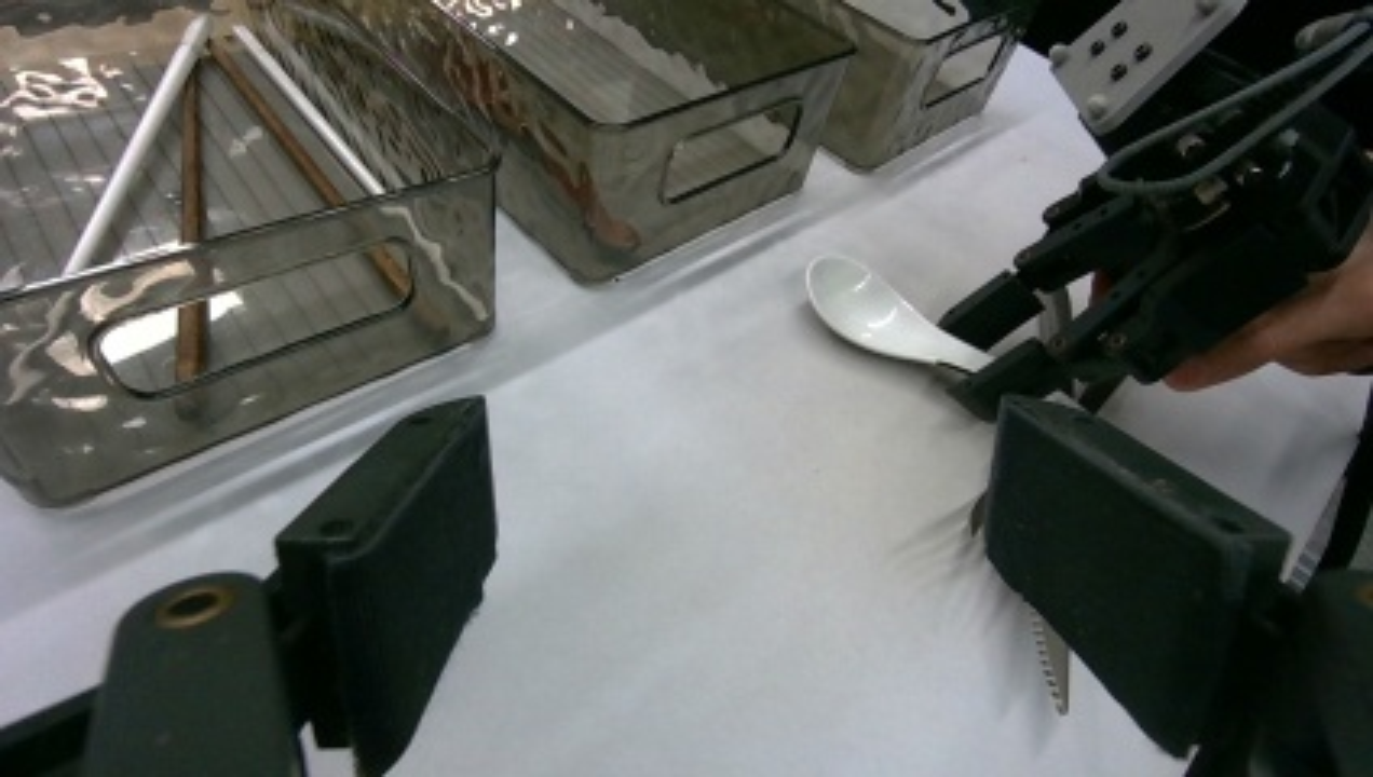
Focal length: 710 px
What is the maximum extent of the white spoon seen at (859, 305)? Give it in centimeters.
6.8 cm
